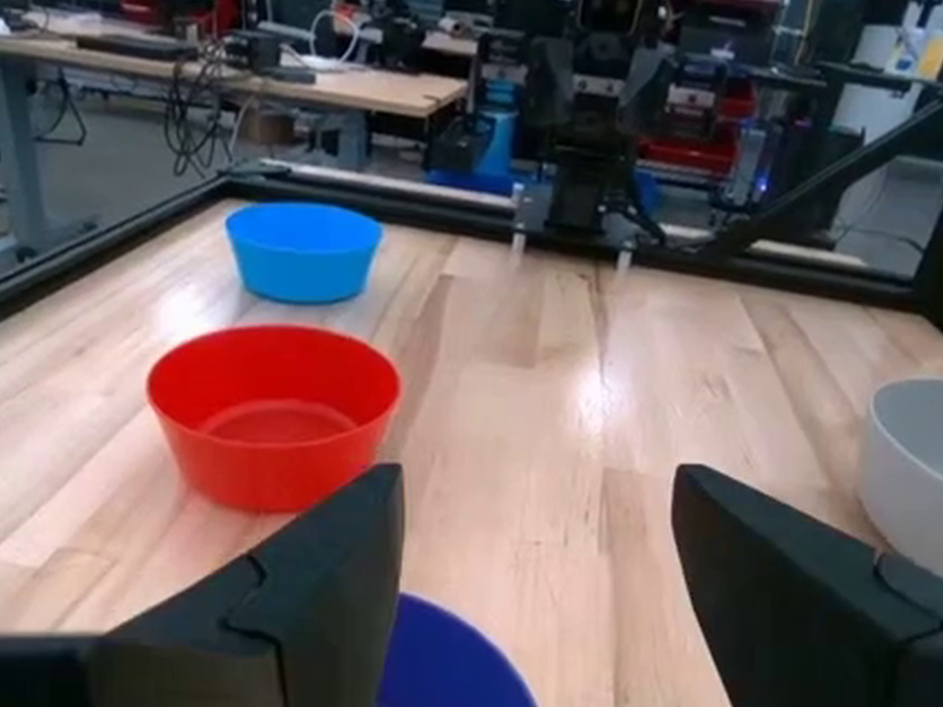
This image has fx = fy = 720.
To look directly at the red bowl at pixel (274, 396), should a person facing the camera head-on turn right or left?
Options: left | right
right
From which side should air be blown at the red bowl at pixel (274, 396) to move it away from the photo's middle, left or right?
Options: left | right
right
